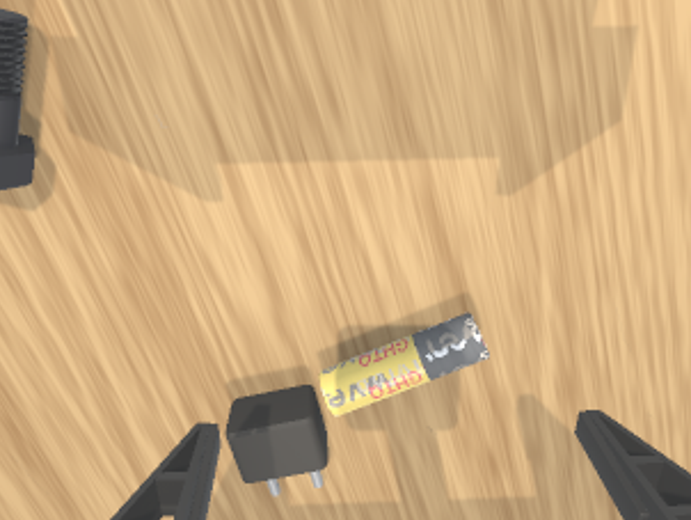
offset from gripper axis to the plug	3.6cm to the left, then 5.8cm down
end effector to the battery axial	5.6cm
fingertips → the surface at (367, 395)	6.9cm
